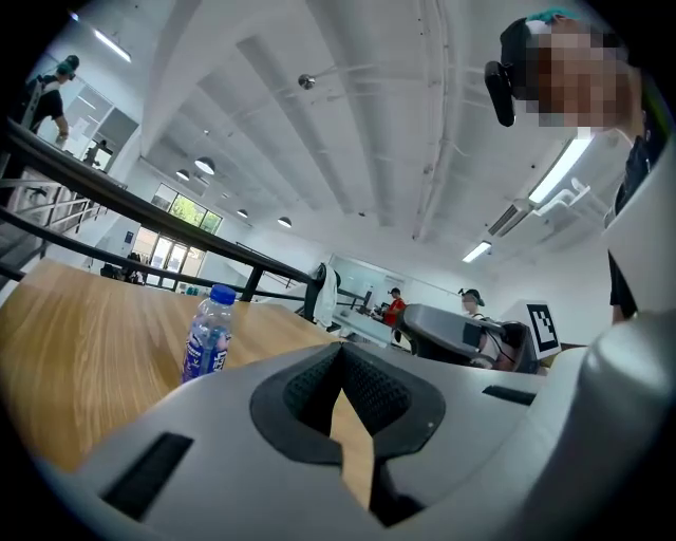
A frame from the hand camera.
What's the distance to pixel (451,168) from the camera position (meters)? Number only. 2.20
Where in the image can you see a blue cap? (223,295)
Which is farther from the spot the photo was taken from, pixel (405,247) or pixel (241,231)? pixel (241,231)
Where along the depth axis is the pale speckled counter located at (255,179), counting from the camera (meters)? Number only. not in frame
